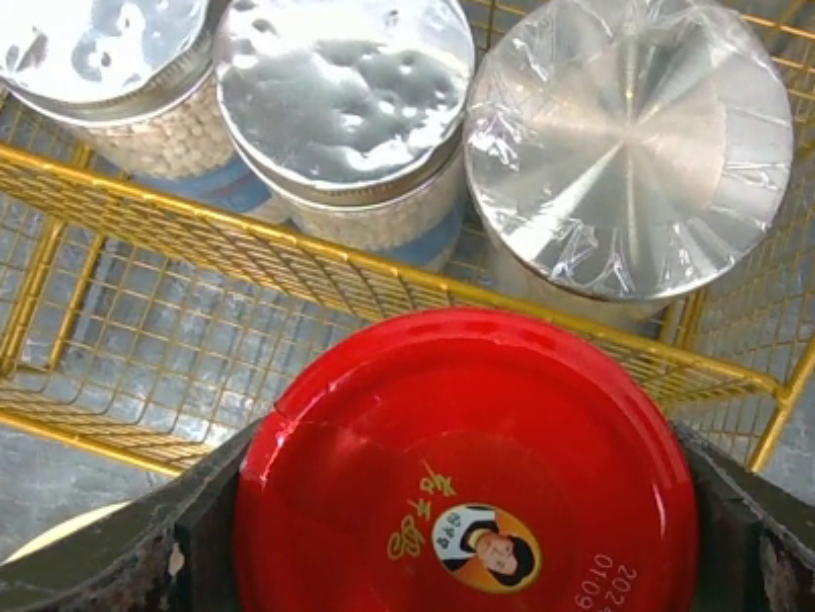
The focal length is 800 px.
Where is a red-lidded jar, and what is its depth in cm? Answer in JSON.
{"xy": [467, 519], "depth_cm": 11.1}
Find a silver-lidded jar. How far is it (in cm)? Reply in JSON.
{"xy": [345, 43], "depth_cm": 16.8}
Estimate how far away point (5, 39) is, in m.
0.165
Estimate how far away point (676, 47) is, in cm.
16.3
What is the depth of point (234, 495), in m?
0.115
